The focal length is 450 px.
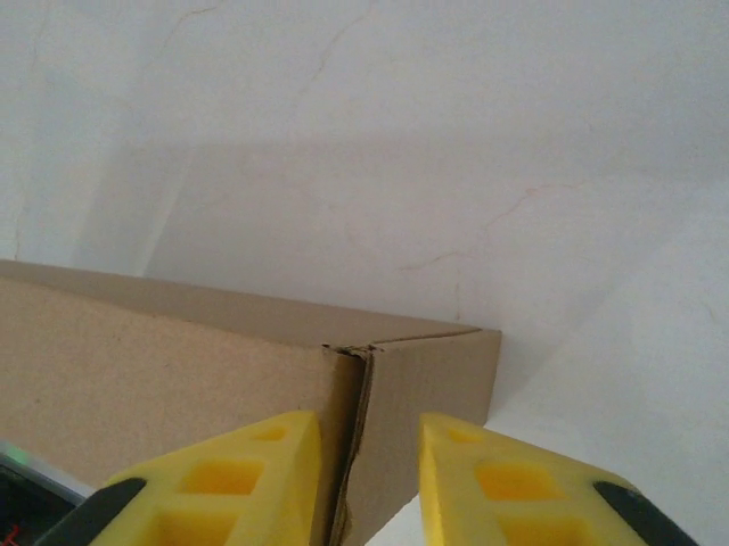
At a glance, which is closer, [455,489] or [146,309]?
[455,489]

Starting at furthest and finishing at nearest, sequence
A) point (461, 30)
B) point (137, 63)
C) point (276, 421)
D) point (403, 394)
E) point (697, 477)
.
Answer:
point (137, 63), point (461, 30), point (697, 477), point (403, 394), point (276, 421)

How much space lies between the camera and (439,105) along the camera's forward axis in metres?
0.257

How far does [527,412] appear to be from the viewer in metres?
0.223

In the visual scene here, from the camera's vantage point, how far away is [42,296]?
0.508ft

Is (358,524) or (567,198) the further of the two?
(567,198)

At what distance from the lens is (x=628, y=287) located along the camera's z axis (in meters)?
0.207

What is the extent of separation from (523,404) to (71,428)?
19.3cm

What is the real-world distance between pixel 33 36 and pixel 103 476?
0.534 meters

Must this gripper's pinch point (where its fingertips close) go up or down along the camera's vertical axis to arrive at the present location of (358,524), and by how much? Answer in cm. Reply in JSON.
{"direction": "down", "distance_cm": 2.4}

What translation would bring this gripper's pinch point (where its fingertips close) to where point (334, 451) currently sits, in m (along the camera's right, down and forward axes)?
(-0.007, 0.004, 0.000)

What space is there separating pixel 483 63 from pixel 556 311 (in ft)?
0.463

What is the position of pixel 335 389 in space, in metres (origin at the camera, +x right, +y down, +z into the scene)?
(-0.006, 0.024, 0.093)

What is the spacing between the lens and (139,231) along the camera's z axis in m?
0.368

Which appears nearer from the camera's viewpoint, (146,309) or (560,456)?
(560,456)

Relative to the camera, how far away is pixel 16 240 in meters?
0.454

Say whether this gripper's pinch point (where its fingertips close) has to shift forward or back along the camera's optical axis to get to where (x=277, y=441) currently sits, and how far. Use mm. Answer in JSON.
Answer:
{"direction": "back", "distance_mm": 18}

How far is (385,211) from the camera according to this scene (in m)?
0.267

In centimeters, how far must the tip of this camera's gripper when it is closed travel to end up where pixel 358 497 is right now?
1.8

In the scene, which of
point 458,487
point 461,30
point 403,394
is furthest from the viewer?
point 461,30

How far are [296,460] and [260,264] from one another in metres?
0.245

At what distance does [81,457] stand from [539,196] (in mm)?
221

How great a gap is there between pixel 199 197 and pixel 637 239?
0.942 feet

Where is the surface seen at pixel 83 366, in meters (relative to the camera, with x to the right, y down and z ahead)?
(-0.087, 0.029, 0.138)

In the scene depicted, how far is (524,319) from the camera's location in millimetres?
227

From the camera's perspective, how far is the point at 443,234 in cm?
25.0

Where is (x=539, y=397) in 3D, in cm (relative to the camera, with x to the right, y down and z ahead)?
(8.8, 6.2, 22.1)
